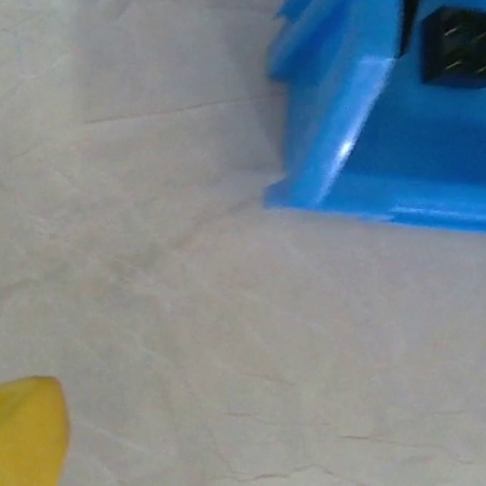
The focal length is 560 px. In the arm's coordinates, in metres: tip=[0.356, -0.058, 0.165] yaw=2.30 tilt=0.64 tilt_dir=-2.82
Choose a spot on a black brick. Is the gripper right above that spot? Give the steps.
Black brick: at (462, 46)
Where the gripper would land: (181, 324)
Offset right in the image ≈ 0.123 m
Offset up in the image ≈ 0.123 m
Image right, in the arm's axes = (cos(yaw), sin(yaw)) = (cos(2.30), sin(2.30)) = (-0.666, 0.746)
Image up, in the arm's axes = (-sin(yaw), cos(yaw)) = (-0.746, -0.666)
Move = offset right × image right + offset up × image up = 0.123 × (-0.666, 0.746) + 0.123 × (-0.746, -0.666) = (-0.174, 0.010) m
Goal = tip + move = (0.356, -0.058) + (-0.174, 0.010) = (0.182, -0.048) m
Length of the move = √((-0.174)² + 0.010²) = 0.174 m
Lined up (within 0.02 m)? 0.174 ≥ 0.02, so no
